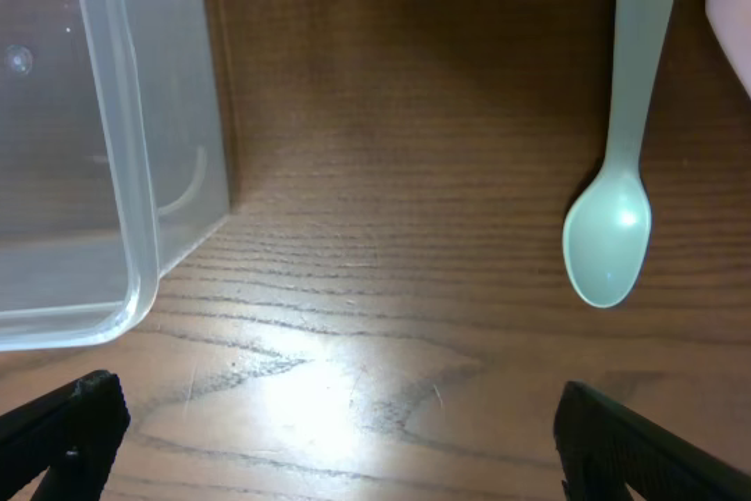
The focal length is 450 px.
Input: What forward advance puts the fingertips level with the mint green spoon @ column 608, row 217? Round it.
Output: 10cm
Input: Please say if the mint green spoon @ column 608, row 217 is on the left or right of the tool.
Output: right
